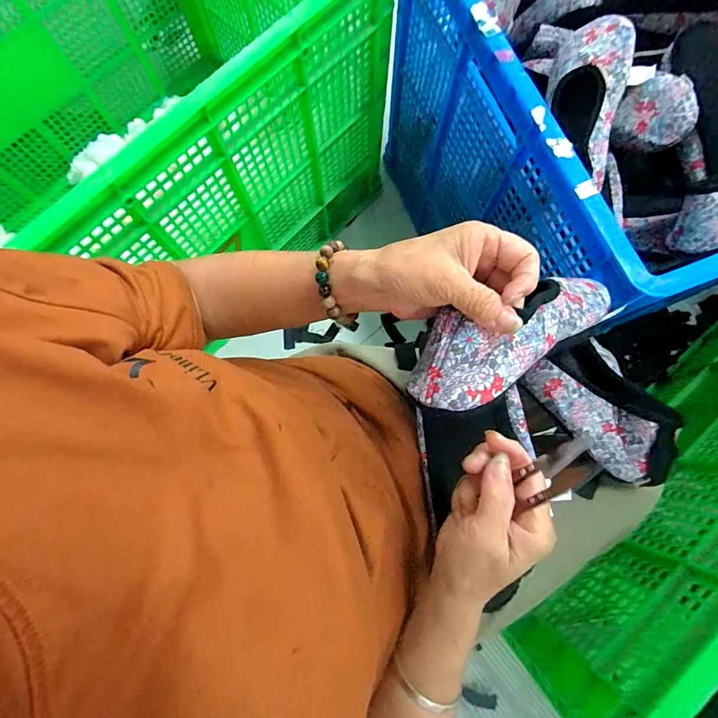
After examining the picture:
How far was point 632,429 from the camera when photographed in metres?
0.412

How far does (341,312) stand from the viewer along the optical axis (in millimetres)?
307

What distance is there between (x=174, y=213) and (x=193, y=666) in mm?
539

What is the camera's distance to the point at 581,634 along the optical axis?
48.5cm

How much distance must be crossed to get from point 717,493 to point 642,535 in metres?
0.107

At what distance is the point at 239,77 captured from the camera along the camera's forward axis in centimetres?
47.7

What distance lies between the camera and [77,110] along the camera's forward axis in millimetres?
933

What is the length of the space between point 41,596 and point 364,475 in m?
0.197

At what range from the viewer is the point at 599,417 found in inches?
16.82

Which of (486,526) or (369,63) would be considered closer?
(486,526)

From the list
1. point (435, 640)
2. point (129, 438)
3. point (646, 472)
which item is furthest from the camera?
point (646, 472)

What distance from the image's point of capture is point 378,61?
661mm

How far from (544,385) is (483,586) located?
0.836 feet

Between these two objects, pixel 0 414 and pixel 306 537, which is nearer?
pixel 0 414

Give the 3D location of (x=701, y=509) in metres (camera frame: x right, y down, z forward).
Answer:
(0.444, 0.195, 0.513)

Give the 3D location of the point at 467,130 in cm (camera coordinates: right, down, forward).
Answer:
(17.7, -37.0, 64.2)

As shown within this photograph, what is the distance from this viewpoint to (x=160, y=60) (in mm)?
1017

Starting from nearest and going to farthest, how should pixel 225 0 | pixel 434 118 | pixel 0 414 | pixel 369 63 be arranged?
pixel 0 414 < pixel 369 63 < pixel 434 118 < pixel 225 0

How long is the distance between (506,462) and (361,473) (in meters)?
0.105

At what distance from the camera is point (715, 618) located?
14.74 inches

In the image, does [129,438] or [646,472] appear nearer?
[129,438]

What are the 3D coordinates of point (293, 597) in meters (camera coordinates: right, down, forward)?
(-0.036, 0.132, 0.219)

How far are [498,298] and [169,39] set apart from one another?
1209 millimetres
